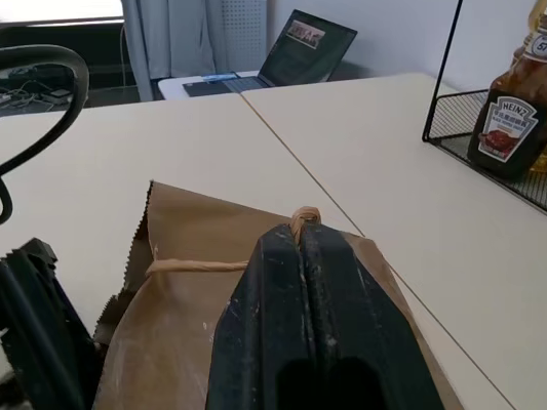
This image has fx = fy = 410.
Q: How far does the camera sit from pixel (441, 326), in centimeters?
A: ~31.0 centimeters
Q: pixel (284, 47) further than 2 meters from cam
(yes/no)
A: no
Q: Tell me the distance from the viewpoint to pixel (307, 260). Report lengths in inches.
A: ~3.0 inches
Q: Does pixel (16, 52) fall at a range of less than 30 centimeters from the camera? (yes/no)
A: yes
